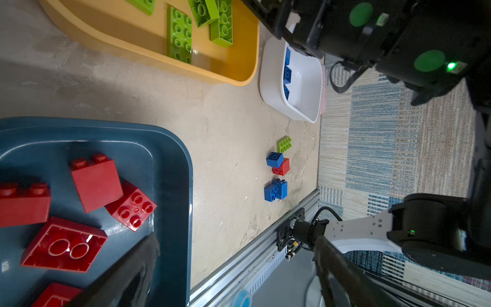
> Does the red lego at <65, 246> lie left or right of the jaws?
left
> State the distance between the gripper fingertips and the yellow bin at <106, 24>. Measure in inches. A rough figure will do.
about 9 in
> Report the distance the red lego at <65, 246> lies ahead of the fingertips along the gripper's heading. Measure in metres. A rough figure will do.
about 0.04 m
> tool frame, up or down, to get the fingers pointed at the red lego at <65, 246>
down
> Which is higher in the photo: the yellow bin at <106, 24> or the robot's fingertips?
the yellow bin at <106, 24>
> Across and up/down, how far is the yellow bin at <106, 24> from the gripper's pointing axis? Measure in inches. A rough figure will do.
5 in left / 5 in up
